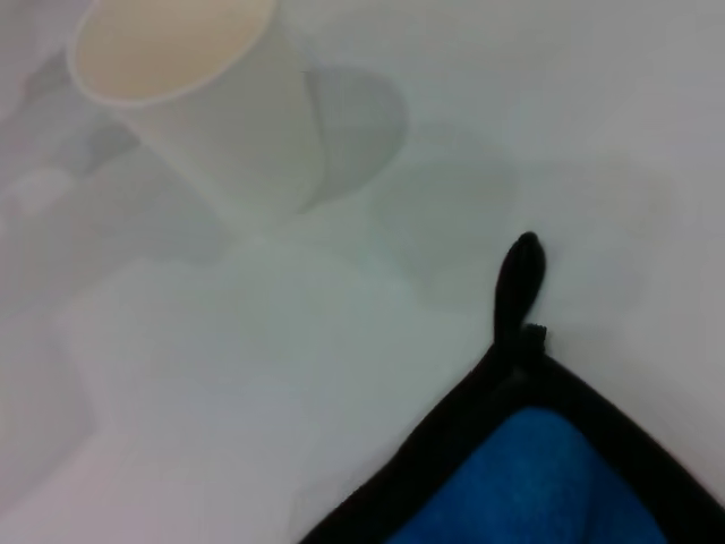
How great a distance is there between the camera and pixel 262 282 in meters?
0.258

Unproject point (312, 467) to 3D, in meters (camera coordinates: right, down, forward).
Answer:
(-0.018, 0.061, 0.217)

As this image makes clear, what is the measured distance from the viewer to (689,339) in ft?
0.684

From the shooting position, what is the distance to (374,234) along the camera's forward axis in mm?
256

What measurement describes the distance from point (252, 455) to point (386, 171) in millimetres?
118

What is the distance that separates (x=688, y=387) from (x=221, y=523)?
147mm

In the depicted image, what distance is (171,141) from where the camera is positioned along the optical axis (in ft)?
0.703

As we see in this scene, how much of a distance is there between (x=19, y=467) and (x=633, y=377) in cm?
20.8

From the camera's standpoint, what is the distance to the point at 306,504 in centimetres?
21.2

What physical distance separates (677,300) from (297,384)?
0.411ft

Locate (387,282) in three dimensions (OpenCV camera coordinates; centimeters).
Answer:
(0.6, 0.3, 24.4)

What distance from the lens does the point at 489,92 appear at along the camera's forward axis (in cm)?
27.7

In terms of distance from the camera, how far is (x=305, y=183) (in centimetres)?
26.4

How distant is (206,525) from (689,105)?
220 mm

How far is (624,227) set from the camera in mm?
232

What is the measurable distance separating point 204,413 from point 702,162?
0.191 meters

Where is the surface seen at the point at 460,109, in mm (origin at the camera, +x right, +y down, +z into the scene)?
(36, -66, 276)

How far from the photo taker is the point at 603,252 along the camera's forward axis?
230 millimetres
